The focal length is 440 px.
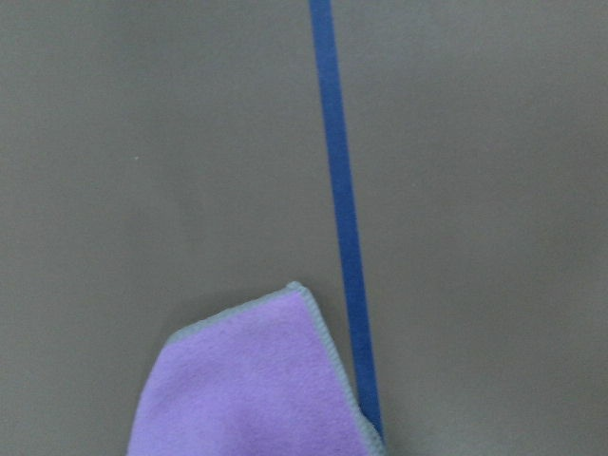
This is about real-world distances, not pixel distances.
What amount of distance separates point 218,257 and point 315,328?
2.34 inches

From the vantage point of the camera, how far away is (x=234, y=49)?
0.211 metres

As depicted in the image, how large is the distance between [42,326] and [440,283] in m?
0.209

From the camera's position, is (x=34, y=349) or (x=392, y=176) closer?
(x=392, y=176)

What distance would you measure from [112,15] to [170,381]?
18.2cm

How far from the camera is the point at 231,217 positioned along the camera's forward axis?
8.59 inches

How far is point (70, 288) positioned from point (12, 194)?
0.058 metres

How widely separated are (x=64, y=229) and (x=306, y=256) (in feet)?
0.421

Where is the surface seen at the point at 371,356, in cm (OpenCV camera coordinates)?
(3.3, 6.4, 21.5)

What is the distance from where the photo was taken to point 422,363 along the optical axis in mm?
213

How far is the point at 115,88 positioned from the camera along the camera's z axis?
220 millimetres

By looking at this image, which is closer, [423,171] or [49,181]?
[423,171]

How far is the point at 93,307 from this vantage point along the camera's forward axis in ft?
0.760

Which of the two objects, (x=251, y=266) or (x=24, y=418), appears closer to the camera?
(x=251, y=266)

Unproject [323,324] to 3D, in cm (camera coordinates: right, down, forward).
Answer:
(0.9, 4.7, 20.9)

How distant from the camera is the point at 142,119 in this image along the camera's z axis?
0.219 metres

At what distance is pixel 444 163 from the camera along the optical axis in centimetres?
20.4

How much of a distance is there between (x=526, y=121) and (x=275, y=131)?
0.377ft

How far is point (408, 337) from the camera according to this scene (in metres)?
0.212

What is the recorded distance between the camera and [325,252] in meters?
0.214

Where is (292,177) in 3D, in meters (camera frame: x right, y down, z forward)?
(-0.006, -0.024, 0.213)
